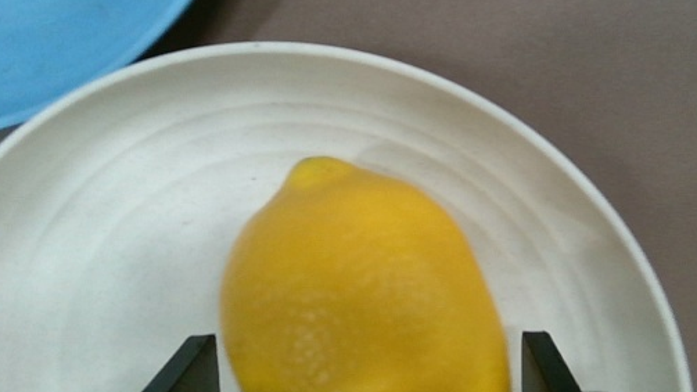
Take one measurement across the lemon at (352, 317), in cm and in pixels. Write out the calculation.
True size ≈ 6.9 cm
Edge pixels: (222, 317), (498, 317)
Size in pixels = 498 - 222 = 276 px
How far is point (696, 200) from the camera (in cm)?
15.8
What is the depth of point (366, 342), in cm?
12.0
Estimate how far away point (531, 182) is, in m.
0.144
